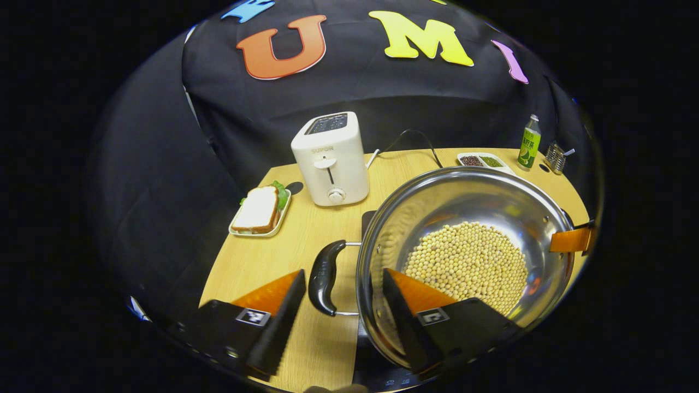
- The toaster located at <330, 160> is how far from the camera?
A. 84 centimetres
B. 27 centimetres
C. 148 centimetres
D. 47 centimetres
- B. 27 centimetres
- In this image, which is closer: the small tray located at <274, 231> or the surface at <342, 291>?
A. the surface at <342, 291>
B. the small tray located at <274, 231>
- A. the surface at <342, 291>
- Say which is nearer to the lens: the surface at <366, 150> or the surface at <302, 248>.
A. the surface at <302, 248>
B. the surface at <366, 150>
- A. the surface at <302, 248>
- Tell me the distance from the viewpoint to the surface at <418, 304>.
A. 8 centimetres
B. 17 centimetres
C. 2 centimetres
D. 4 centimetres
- A. 8 centimetres
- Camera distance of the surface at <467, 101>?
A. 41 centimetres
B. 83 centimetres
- A. 41 centimetres
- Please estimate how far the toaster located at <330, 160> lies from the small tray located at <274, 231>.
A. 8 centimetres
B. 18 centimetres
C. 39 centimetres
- B. 18 centimetres
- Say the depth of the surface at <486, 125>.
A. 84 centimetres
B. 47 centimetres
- B. 47 centimetres
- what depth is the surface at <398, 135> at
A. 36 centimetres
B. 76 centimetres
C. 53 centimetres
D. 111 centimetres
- C. 53 centimetres
